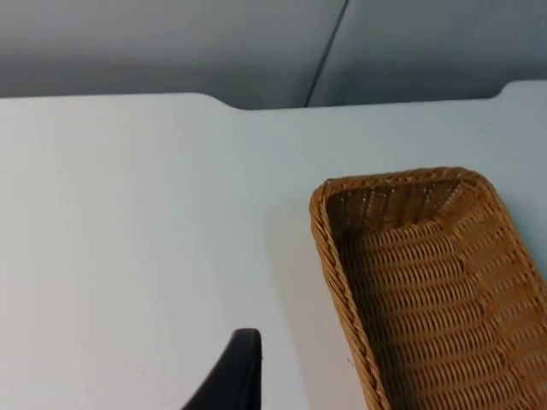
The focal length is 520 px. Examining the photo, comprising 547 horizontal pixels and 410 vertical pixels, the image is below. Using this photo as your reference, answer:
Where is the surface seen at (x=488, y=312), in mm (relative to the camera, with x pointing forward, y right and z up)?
(501, 201, -93)

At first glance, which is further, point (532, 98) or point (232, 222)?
point (532, 98)

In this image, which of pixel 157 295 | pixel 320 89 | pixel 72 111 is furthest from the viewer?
pixel 320 89

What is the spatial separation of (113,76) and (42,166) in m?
0.149

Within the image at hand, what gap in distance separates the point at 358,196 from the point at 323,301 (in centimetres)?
10.5

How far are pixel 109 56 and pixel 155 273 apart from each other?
26.1 centimetres

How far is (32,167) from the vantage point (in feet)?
1.668

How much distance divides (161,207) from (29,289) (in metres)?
0.135

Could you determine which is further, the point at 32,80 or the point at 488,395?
the point at 32,80

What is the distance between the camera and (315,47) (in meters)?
0.625

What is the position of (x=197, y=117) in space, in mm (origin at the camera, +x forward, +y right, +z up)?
(582, -89, 108)

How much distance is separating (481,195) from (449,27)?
0.242m

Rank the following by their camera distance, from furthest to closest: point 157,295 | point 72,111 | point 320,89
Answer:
point 320,89
point 72,111
point 157,295

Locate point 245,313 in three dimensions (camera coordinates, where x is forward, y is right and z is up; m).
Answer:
(0.466, -0.028, -0.088)

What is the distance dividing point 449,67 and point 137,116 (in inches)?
16.52

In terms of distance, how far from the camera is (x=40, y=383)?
401 millimetres

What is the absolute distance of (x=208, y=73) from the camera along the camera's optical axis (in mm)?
628

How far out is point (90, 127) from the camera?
0.547m

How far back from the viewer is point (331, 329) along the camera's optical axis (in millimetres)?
473

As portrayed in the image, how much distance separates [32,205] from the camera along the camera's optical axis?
19.12 inches

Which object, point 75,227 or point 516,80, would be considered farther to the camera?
point 516,80

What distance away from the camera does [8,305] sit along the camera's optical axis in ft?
1.408

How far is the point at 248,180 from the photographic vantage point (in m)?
0.549
